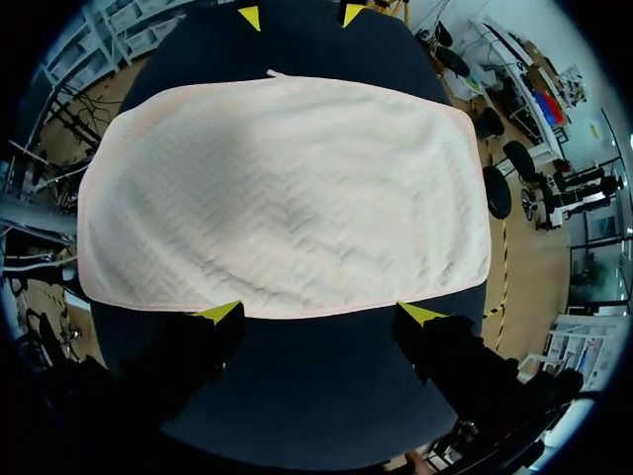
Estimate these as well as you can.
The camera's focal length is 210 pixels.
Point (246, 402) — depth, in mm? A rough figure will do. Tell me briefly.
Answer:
198 millimetres or so.
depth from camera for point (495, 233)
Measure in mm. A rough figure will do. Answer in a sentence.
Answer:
I'd estimate 1138 millimetres.
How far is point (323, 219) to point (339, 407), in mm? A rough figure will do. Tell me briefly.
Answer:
Straight line: 259 millimetres.
